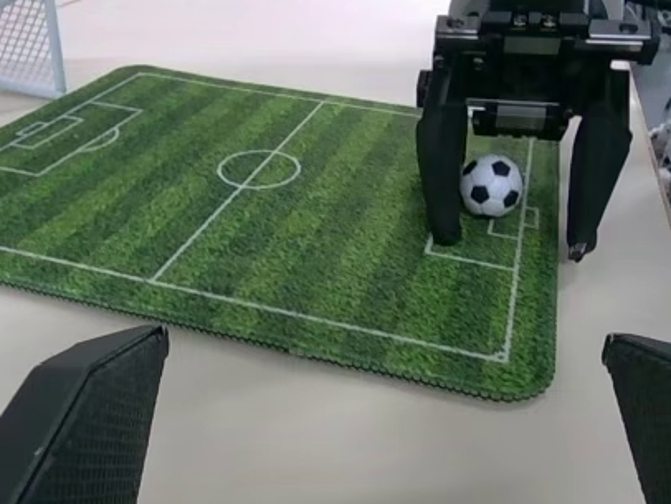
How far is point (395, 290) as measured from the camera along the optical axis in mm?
203

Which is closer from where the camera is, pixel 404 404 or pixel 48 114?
pixel 404 404

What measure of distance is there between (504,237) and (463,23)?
0.078 m

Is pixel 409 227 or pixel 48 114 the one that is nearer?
pixel 409 227

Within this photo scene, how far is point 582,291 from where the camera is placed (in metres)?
0.215

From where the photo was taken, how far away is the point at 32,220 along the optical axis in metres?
0.222

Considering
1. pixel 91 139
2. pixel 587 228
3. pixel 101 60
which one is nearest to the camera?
pixel 587 228

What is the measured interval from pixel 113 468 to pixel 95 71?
32.6 cm

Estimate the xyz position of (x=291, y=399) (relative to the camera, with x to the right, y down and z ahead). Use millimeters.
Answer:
(-11, 38, 165)

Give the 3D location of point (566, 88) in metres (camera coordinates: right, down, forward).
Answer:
(0.083, -0.059, 0.240)

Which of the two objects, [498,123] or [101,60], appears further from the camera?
[101,60]

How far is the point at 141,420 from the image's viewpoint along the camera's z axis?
3.56 inches

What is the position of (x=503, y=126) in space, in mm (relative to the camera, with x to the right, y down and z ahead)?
(64, -47, 252)

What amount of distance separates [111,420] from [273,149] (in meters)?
0.217

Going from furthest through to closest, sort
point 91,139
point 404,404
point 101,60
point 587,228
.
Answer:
point 101,60
point 91,139
point 587,228
point 404,404

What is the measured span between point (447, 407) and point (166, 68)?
0.273 m

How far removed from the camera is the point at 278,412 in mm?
161

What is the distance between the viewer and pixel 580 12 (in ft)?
0.782

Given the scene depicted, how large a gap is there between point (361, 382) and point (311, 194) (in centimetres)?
10.1

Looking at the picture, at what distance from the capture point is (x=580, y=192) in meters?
0.224

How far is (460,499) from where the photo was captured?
5.54 inches

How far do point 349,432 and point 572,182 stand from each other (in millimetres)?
126

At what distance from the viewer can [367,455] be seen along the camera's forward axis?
151 millimetres
